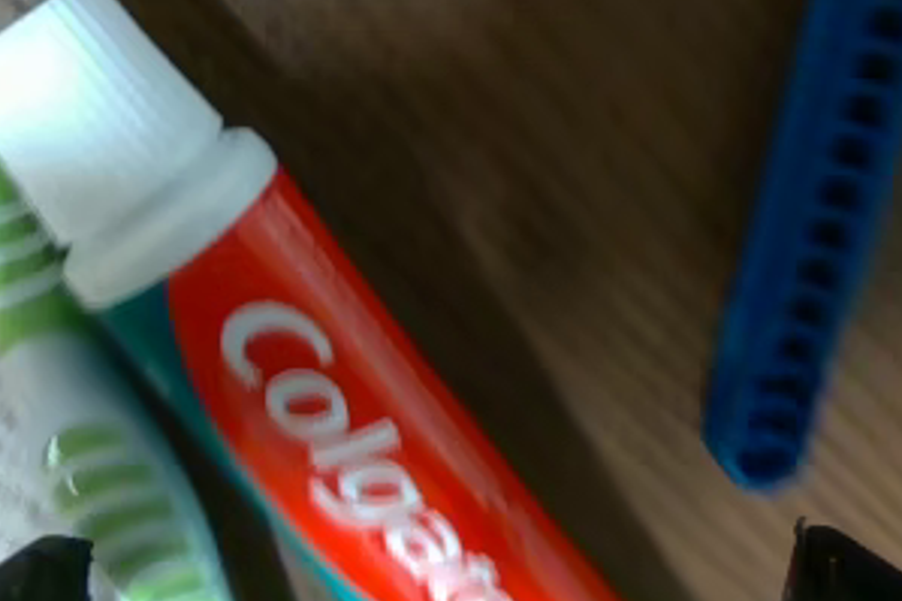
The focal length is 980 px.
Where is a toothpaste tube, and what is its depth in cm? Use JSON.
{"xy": [212, 276], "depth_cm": 8.7}
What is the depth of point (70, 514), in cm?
9.8
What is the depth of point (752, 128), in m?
0.111
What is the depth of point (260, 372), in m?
0.090
